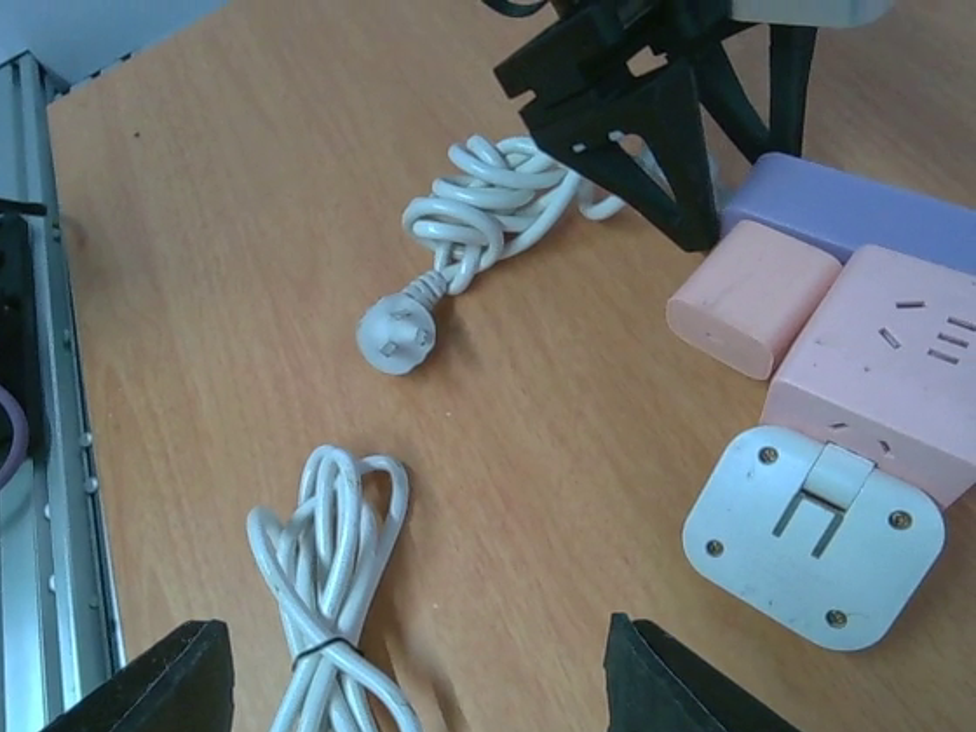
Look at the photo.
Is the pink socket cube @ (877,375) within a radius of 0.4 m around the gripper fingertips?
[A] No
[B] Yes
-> [B]
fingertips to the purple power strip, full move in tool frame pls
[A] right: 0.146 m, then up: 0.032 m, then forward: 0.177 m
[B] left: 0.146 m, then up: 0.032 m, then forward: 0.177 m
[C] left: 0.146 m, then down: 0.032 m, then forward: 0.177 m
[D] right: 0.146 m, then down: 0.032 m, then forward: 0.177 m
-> [A]
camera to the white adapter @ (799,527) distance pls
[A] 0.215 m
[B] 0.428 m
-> [A]
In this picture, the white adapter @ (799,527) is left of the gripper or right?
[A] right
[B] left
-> [A]
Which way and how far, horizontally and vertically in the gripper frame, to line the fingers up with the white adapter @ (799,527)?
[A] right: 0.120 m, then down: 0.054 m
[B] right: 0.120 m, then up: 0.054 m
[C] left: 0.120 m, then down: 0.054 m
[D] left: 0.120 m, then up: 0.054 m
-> [A]
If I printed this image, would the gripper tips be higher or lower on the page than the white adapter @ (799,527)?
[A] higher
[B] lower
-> [B]
